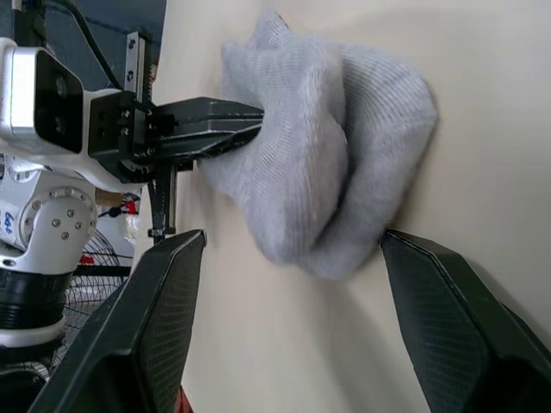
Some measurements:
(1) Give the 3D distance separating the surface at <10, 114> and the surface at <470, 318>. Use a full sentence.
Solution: Going straight from the surface at <10, 114> to the surface at <470, 318> covers 17.2 cm.
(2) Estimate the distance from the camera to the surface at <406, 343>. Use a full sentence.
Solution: The depth of the surface at <406, 343> is 8.7 cm.
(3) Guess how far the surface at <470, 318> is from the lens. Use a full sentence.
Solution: The camera's distance to the surface at <470, 318> comes out to 6.1 cm.
